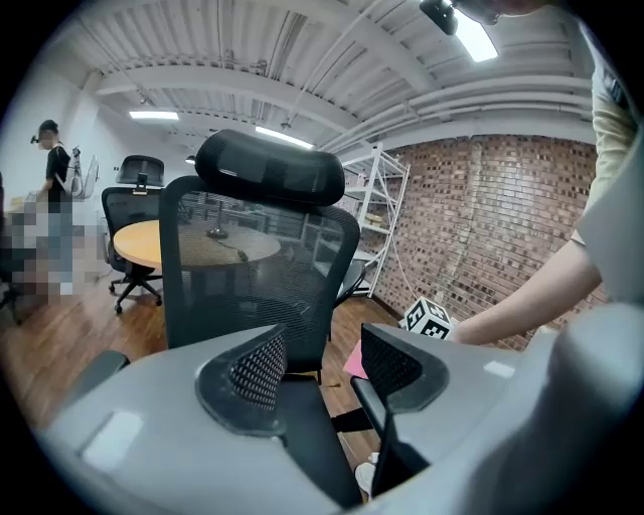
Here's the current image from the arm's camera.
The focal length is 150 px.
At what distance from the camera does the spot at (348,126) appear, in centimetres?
219.4

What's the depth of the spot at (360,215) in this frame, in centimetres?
165.6

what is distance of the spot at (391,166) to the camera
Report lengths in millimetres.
1667

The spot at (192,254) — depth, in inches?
11.1

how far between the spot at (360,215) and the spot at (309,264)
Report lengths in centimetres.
142.5

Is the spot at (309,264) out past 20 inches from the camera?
no

